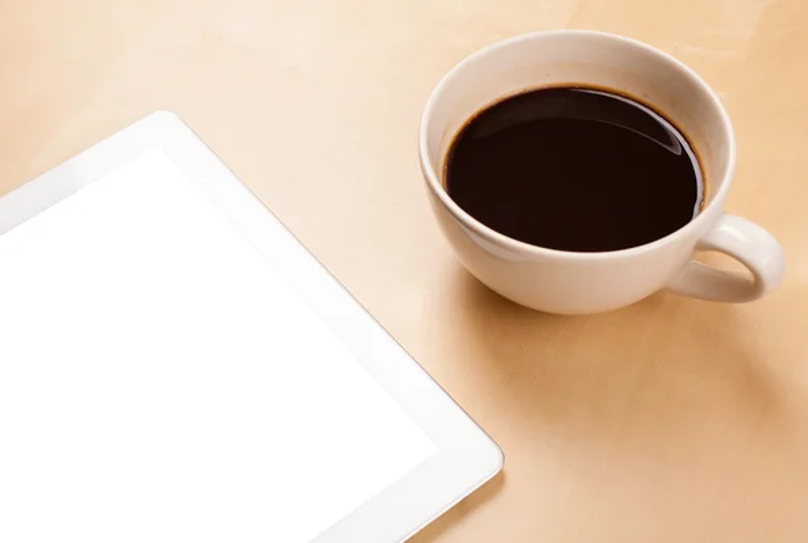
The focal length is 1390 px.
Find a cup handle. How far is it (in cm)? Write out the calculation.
Position in the image: (741, 251)
Edge pixels: (674, 291), (779, 244)
Size in pixels = sqrt((779 - 674)^2 + (291 - 244)^2) = 115 px
Physical size ≈ 3.4 cm
Distance = focal length * physical size / size in pixels = 1390 * 3.4 / 115 = 41.1 cm
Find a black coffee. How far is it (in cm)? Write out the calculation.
Position in the image: (574, 171)
Edge pixels: (447, 158), (700, 182)
Size in pixels = sqrt((700 - 447)^2 + (182 - 158)^2) = 254 px
Physical size ≈ 8.2 cm
Distance = focal length * physical size / size in pixels = 1390 * 8.2 / 254 = 44.9 cm
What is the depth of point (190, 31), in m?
0.563
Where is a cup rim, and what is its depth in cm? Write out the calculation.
Position in the image: (537, 248)
Edge pixels: (419, 148), (734, 151)
Size in pixels = sqrt((734 - 419)^2 + (151 - 148)^2) = 315 px
Physical size ≈ 9.3 cm
Distance = focal length * physical size / size in pixels = 1390 * 9.3 / 315 = 41.0 cm
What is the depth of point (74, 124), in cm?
53.4
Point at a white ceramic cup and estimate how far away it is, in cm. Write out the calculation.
Position in the image: (616, 266)
Edge pixels: (443, 80), (769, 290)
Size in pixels = sqrt((769 - 443)^2 + (290 - 80)^2) = 388 px
Physical size ≈ 12.0 cm
Distance = focal length * physical size / size in pixels = 1390 * 12.0 / 388 = 43.0 cm
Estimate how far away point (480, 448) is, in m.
0.431
